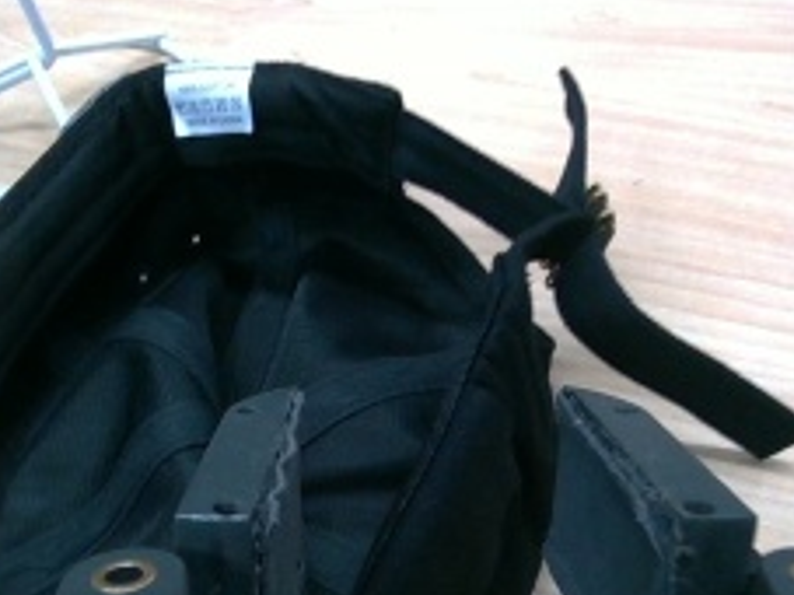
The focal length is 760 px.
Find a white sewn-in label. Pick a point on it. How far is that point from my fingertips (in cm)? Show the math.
Where the fingertips would meet: at (425, 457), depth: about 11.2 cm
White sewn-in label: at (211, 106), depth: about 21.1 cm
Forward = object depth - fingertip depth = 21.1 - 11.2 = 9.9 cm
Right of the fingertips: about -5.1 cm
Down from the fingertips: about -9.0 cm
Straight-line distance = sqrt(forward^2 + right^2 + down^2) = sqrt(9.9^2 + (-5.1)^2 + (-9.0)^2) = 14.3 cm
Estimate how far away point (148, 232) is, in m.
0.238
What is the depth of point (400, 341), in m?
0.216
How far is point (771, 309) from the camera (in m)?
0.219
